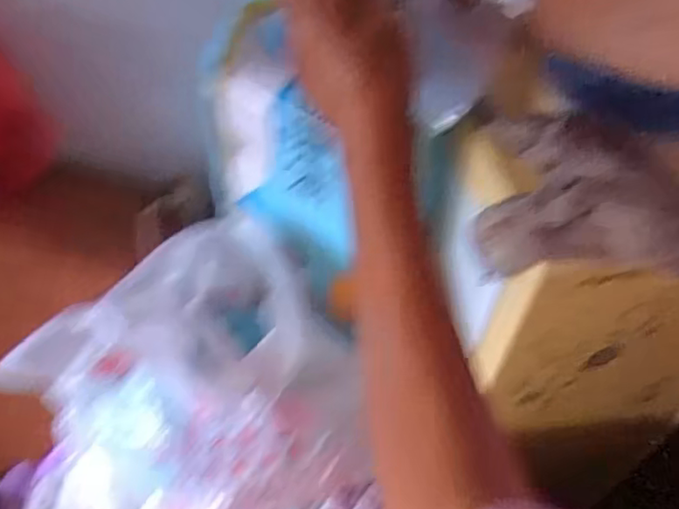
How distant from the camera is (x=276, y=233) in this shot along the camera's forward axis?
0.585 meters

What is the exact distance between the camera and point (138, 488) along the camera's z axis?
601mm

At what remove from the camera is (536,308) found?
1.648 feet

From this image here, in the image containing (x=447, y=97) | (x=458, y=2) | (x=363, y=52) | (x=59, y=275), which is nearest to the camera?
(x=363, y=52)

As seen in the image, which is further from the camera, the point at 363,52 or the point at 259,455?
the point at 259,455

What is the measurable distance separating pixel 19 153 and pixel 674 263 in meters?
0.558

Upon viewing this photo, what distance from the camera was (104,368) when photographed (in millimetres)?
537

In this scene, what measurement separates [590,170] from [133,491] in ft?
1.595

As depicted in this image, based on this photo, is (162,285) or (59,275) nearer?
(162,285)

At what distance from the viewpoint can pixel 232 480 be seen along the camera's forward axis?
0.559 meters

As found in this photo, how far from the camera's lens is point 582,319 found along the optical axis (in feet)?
1.735

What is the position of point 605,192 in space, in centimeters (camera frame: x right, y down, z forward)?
(18.1, -4.2, 45.1)

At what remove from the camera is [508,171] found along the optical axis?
48.6cm

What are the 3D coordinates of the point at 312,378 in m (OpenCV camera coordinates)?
(-0.023, 0.107, 0.561)

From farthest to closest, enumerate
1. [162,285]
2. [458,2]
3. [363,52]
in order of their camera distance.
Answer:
[162,285] > [458,2] > [363,52]

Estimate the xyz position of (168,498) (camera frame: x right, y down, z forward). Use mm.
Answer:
(-154, 219, 583)

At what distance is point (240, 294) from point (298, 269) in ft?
0.189

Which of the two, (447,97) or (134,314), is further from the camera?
(134,314)

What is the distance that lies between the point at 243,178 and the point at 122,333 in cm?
18.4

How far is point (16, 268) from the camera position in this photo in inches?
25.68

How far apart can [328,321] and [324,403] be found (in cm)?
7.2

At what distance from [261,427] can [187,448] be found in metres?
0.069

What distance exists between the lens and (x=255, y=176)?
0.596m
